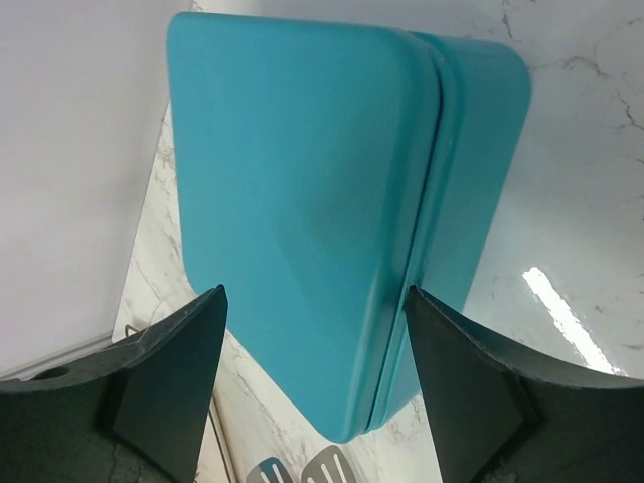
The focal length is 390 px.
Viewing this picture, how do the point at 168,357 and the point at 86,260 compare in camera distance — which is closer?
the point at 168,357

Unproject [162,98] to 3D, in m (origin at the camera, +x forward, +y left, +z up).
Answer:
(0.405, 0.163, 0.149)

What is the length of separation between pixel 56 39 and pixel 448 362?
1.192 feet

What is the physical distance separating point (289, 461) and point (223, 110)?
14.04 inches

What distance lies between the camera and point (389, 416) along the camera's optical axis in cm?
19.0

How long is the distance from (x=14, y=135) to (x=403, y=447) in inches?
16.56

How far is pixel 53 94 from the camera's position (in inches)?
13.38

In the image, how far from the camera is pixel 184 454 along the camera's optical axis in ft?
0.339

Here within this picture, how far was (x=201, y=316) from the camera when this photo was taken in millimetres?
119

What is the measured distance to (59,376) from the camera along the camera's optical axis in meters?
0.070

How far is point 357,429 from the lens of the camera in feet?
0.594

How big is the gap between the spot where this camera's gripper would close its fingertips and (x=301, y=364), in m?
0.061

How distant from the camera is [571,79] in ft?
0.463

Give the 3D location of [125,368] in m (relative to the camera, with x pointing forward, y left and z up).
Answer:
(0.076, 0.038, -0.025)

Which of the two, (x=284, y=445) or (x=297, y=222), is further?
(x=284, y=445)

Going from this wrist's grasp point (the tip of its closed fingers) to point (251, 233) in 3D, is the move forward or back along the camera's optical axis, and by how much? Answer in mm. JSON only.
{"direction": "forward", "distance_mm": 51}

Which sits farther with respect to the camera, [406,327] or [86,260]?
[86,260]

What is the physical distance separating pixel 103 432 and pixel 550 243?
6.51 inches

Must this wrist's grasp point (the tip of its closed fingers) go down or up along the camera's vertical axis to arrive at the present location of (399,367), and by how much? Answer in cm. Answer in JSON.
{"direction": "down", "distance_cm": 3.4}

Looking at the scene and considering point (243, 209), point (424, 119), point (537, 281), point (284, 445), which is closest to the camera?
point (424, 119)

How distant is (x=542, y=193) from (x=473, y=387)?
0.106 m

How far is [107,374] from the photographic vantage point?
0.234 ft

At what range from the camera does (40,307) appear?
676 mm

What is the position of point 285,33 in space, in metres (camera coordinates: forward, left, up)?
(0.144, 0.013, 0.077)

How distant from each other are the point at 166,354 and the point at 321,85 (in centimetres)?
9.9

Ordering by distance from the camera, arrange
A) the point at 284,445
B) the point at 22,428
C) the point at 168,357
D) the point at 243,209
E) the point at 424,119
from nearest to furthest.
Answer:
the point at 22,428 → the point at 168,357 → the point at 424,119 → the point at 243,209 → the point at 284,445

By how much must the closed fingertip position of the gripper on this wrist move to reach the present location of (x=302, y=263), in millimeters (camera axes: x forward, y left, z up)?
(23, 6, 12)
